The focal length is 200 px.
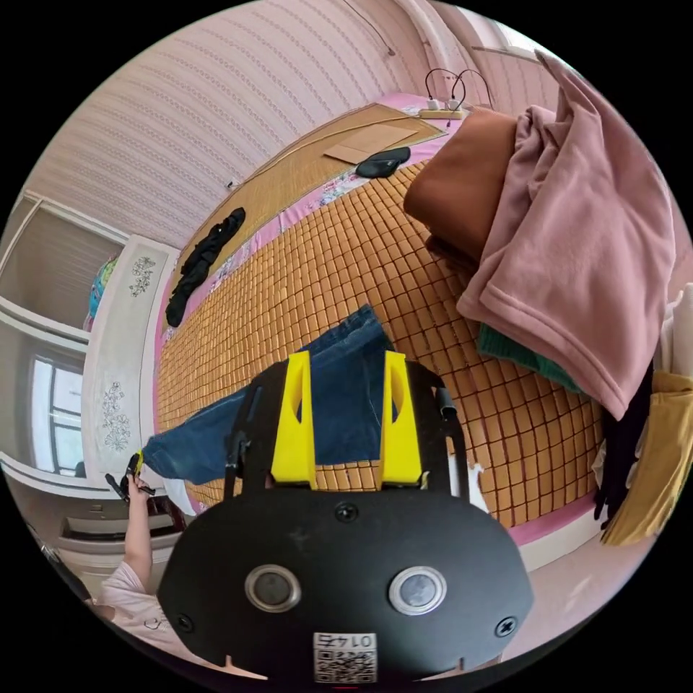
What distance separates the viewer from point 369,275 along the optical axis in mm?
369

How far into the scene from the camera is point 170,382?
76.8 centimetres

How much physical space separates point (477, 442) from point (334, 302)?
13.60 inches

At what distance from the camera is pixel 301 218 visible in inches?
20.50

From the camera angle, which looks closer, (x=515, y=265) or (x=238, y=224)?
(x=515, y=265)

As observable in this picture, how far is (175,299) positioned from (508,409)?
133.1 centimetres

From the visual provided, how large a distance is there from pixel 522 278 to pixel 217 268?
38.78 inches

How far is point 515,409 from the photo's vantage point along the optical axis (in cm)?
21.6

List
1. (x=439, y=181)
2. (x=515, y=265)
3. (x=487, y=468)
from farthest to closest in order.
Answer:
(x=487, y=468) > (x=439, y=181) > (x=515, y=265)

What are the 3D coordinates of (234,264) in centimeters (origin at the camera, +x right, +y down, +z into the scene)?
(-42.4, -33.2, 65.3)

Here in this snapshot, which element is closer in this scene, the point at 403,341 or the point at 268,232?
the point at 403,341

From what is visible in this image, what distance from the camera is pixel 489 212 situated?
132mm

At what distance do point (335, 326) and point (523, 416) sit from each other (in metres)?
0.340

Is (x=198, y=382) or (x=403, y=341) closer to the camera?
(x=403, y=341)

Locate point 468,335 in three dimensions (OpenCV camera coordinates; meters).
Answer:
(0.181, -0.026, 0.269)

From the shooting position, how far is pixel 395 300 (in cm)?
33.5

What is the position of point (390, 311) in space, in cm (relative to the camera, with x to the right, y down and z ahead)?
(7.4, -7.0, 33.4)

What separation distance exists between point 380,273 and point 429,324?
0.452 ft

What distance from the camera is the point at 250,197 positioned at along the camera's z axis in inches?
31.29

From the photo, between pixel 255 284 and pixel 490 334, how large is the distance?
582 mm

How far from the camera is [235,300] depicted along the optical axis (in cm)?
57.9

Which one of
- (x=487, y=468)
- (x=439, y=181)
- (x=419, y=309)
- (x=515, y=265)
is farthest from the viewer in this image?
(x=419, y=309)

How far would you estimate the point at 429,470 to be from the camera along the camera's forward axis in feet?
0.193
